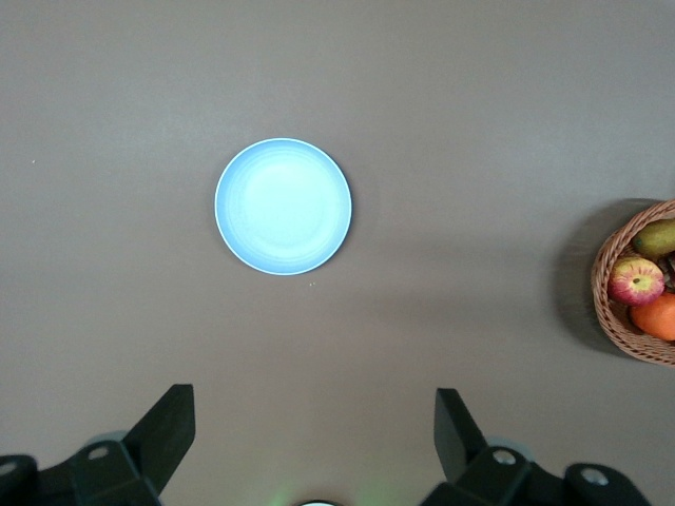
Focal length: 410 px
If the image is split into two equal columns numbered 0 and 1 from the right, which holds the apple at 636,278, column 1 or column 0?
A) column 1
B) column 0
B

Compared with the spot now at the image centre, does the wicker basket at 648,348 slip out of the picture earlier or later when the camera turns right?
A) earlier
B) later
B

